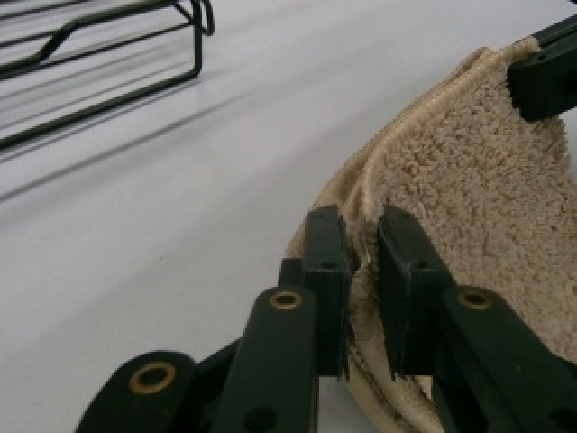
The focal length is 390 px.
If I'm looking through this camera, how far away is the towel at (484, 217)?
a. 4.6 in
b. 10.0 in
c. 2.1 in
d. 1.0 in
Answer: a. 4.6 in
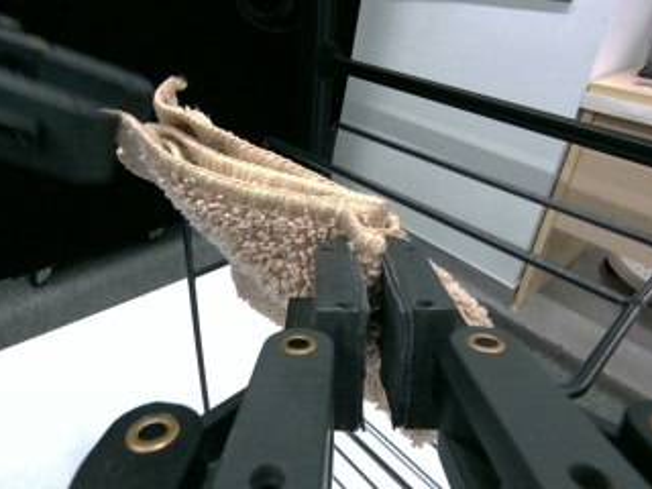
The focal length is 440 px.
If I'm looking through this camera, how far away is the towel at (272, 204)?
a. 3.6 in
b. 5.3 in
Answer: b. 5.3 in
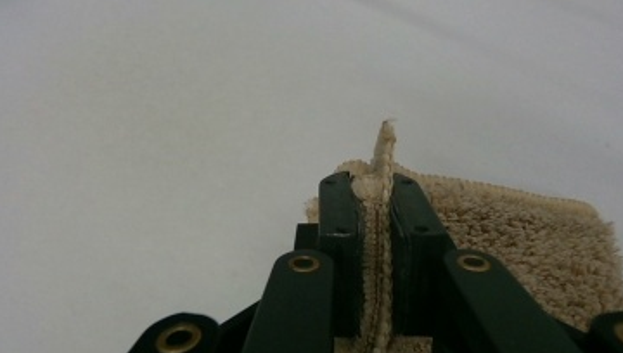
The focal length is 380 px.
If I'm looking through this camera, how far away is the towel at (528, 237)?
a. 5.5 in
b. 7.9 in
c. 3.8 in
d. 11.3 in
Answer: a. 5.5 in
